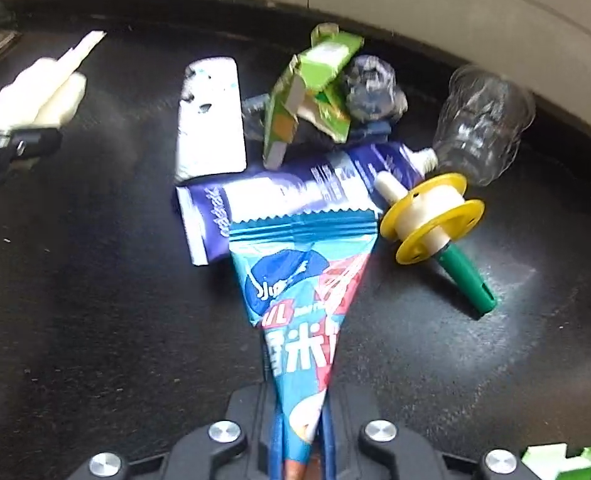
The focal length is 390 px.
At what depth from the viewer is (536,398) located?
6.90 inches

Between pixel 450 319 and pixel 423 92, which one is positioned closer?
pixel 450 319

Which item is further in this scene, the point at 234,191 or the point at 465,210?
the point at 234,191

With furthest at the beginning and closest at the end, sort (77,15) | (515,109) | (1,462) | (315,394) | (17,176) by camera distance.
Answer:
(77,15)
(17,176)
(515,109)
(1,462)
(315,394)

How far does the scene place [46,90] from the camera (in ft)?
0.57

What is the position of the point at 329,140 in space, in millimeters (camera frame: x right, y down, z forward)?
(20, -61, 230)

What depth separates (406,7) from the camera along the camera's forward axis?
254mm

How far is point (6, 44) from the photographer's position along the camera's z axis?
0.38 meters

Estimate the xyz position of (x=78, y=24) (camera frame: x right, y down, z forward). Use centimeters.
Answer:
(-28.3, -28.7, 38.8)

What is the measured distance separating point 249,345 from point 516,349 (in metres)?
0.15

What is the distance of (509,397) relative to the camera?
17.7 centimetres

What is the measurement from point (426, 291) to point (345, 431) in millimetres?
146

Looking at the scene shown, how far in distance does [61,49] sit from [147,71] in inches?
6.51

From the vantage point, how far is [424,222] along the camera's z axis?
0.591 ft

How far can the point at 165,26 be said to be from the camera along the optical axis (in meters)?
0.36

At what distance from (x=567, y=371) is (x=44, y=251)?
345 millimetres

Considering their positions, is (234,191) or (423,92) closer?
(234,191)

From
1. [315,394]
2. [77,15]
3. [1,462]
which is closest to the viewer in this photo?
[315,394]

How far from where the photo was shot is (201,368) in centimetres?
18.7

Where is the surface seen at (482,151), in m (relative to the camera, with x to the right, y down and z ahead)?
(0.115, -0.056, 0.215)

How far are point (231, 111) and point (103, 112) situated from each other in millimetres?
134

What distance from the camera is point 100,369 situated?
185 millimetres

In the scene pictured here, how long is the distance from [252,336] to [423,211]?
0.11 metres
